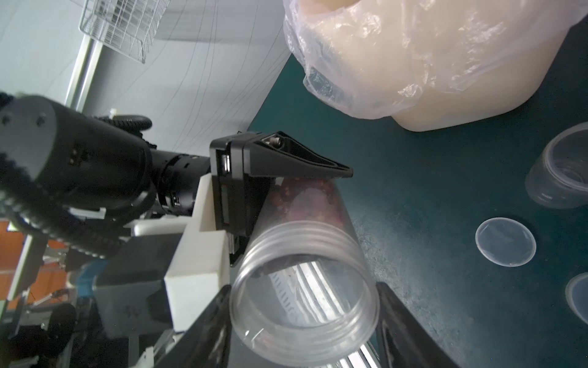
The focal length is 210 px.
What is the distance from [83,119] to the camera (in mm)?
121

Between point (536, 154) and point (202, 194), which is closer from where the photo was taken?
point (202, 194)

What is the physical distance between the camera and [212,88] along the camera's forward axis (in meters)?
0.611

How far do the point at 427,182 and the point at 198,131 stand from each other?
2.141ft

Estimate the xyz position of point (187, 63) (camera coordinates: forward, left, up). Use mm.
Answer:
(544, 302, 285)

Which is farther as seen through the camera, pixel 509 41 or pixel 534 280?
pixel 534 280

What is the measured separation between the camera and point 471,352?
0.260 meters

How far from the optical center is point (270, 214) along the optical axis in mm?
120

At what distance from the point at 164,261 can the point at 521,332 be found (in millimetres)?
373

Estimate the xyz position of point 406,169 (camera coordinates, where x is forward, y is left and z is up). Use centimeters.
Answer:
(35.8, -18.2, 1.5)

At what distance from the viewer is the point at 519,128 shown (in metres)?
0.277

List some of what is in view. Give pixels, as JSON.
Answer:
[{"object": "short clear jar", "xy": [563, 172]}]

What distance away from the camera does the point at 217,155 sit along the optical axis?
0.467 feet

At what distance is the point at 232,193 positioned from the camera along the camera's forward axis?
0.475 ft

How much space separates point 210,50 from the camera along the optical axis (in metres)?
0.552

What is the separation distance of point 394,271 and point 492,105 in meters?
0.255

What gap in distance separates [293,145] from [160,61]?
54.2 cm
